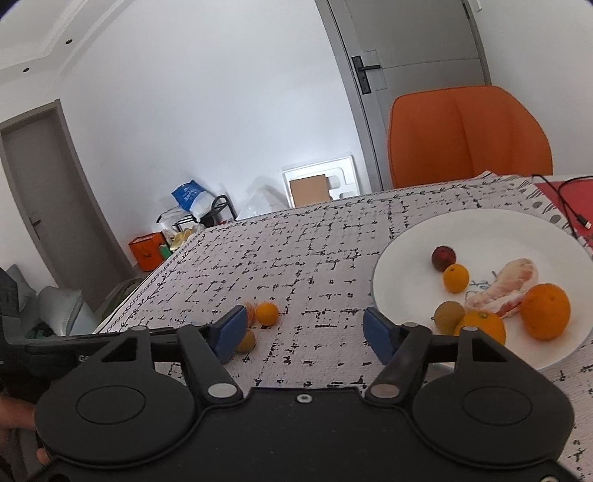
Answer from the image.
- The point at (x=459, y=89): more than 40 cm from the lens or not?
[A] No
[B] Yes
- [B] Yes
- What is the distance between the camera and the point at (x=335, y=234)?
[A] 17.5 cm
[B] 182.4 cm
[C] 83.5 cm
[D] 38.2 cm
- [D] 38.2 cm
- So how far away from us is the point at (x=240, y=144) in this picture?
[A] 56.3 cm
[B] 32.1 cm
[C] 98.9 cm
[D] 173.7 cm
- [D] 173.7 cm
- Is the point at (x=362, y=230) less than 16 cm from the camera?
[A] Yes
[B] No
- [B] No
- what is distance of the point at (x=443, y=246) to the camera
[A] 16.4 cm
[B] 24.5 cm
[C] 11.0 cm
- [B] 24.5 cm
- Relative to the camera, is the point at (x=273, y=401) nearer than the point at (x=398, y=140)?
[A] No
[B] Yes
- [B] Yes
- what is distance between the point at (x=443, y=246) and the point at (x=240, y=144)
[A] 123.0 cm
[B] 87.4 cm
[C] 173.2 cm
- [C] 173.2 cm
